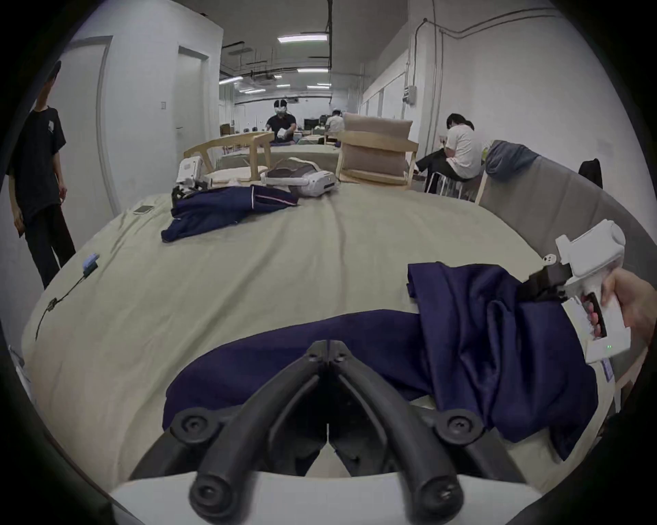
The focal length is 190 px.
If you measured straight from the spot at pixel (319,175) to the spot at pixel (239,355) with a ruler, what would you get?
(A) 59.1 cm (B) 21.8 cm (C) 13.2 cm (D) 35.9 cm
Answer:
A
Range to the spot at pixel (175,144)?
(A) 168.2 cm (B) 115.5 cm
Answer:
A
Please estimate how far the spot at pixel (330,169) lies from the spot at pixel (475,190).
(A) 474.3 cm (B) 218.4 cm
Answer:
B
